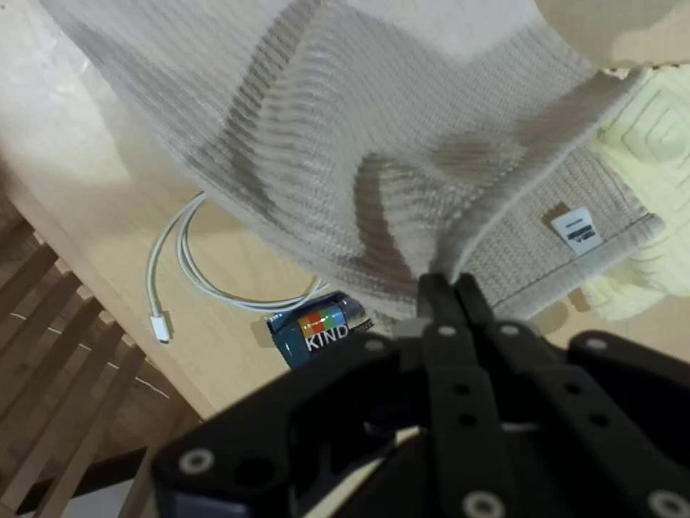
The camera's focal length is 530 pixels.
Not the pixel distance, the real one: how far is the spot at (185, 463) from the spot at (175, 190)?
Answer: 32.7 cm
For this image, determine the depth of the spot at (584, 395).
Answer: 9.5 cm
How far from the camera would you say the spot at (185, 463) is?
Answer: 8.5 cm
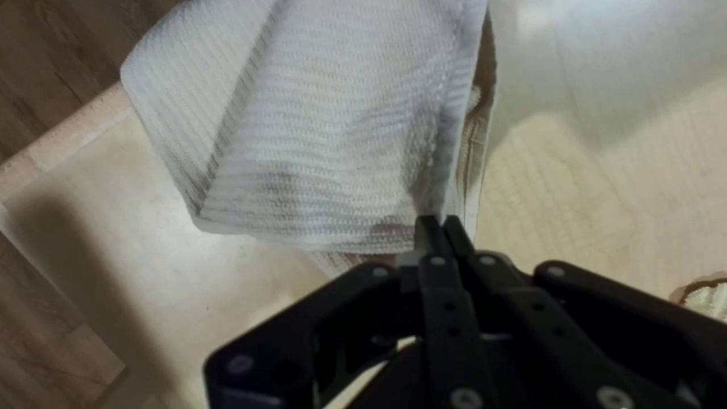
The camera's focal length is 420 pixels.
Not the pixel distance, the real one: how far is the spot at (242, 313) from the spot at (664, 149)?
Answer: 31.6 cm
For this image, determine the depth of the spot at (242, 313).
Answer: 31.3 cm
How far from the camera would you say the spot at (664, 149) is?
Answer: 27.6 cm
